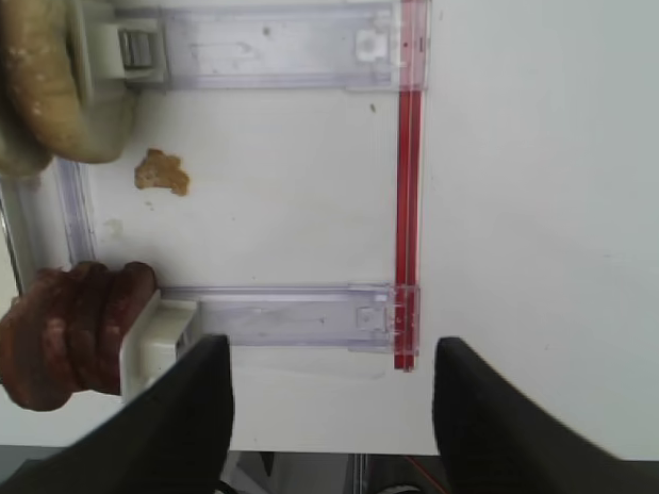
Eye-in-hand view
From the viewpoint of this shot, is the spot at <60, 112> under 0.072 m away?
no
Find the real distance, not the image one, between the meat patties at <65, 333> and the spot at <60, 112>. Round it.
~0.10 m
How far apart, point to point, are the spot at <393, 406> and the spot at <227, 219>? Round it.
~0.14 m
Please verify whether the lens is less than 0.4 m from the meat patties at <65, 333>.
yes
How far is the spot at <129, 305> from where the picture was taken? Round it.
~0.23 m
Say which is nearer to the lens: the spot at <92, 382> or the spot at <393, 406>.
the spot at <92, 382>
How much distance separates the camera from the spot at <227, 219>? Round it.
~0.26 m
Estimate how far from the lens the spot at <25, 400> is. Round it.
~0.22 m
